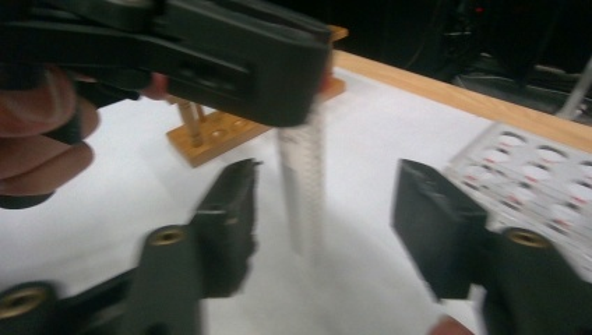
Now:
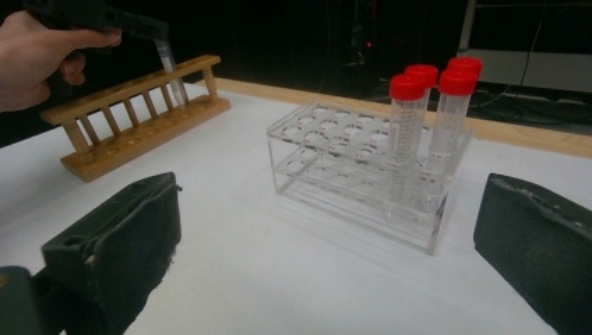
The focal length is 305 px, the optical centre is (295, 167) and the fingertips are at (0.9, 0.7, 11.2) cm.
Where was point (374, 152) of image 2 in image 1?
out of view
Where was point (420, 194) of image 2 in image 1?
out of view
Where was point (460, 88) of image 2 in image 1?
out of view
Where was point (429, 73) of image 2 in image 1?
out of view
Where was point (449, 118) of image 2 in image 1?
out of view
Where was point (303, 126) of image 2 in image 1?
[498, 166]
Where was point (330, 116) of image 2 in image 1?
[534, 156]
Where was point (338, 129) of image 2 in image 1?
[558, 183]
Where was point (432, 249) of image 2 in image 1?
out of view
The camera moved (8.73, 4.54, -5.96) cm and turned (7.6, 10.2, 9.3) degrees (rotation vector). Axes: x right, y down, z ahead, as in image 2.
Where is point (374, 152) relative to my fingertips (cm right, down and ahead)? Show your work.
Match in image 1: out of view, so can't triangulate
Depth by eye ≈ 23.2 cm
Right of the camera = (x - centre x) * depth / focal length = (374 - 295) * 23.2 / 305 = 6.0 cm
Down from the camera = (y - centre y) * depth / focal length = (152 - 167) * 23.2 / 305 = -1.1 cm
Offset = (right, down, depth) - fingertips = (6.0, -1.1, 23.2) - (0.9, 0.7, 11.2) = (5.1, -1.8, 12.0) cm
If I closed now, would that point be between the fingertips? no
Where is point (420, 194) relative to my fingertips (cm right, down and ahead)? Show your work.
Match in image 1: out of view, so can't triangulate
Depth by eye ≈ 21.0 cm
Right of the camera = (x - centre x) * depth / focal length = (420 - 295) * 21.0 / 305 = 8.6 cm
Down from the camera = (y - centre y) * depth / focal length = (194 - 167) * 21.0 / 305 = 1.9 cm
Offset = (right, down, depth) - fingertips = (8.6, 1.9, 21.0) - (0.9, 0.7, 11.2) = (7.7, 1.2, 9.8) cm
If I closed now, would that point be between the fingertips? no
